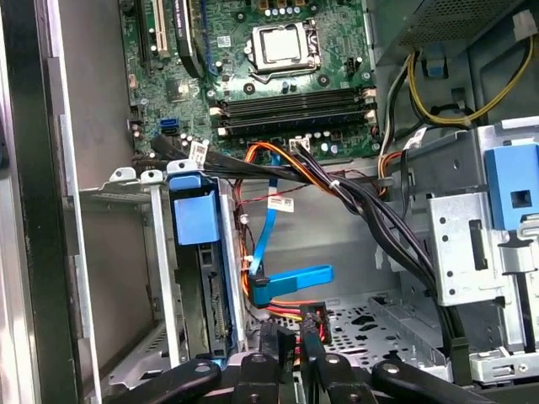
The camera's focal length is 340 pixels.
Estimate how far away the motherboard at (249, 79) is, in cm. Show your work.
True span ≈ 24.3 cm
Edges: (127, 79), (372, 79)
Span in the image = 372 - 127 = 245 px
Distance from the camera = focal length · true span / span in the image = 340 · 24.3 / 245 = 33.7 cm
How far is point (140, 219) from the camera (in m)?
0.333
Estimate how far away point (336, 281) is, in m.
0.345
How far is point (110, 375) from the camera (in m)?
0.196
